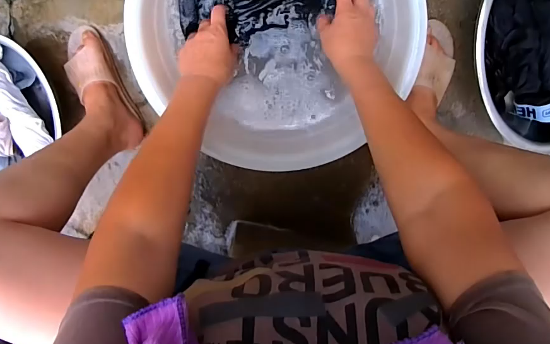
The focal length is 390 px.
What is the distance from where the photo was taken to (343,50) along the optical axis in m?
0.47

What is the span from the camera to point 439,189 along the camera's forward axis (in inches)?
13.54

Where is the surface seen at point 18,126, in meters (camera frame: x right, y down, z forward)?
(-0.482, -0.071, 0.616)

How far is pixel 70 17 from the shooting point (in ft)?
2.12

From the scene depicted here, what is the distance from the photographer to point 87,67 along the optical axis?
62.6 centimetres

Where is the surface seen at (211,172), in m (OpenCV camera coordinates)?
(-0.121, 0.001, 0.737)

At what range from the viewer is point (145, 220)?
0.34 metres

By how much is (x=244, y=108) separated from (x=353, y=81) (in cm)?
19.0

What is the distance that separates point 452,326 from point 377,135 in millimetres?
222

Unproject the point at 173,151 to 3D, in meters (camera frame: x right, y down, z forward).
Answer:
(-0.104, -0.020, 0.392)

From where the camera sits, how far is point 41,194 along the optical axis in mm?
417

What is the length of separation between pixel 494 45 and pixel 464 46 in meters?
0.06

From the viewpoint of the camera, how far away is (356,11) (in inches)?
19.48

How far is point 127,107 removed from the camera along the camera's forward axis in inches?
26.08

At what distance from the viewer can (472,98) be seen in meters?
0.68
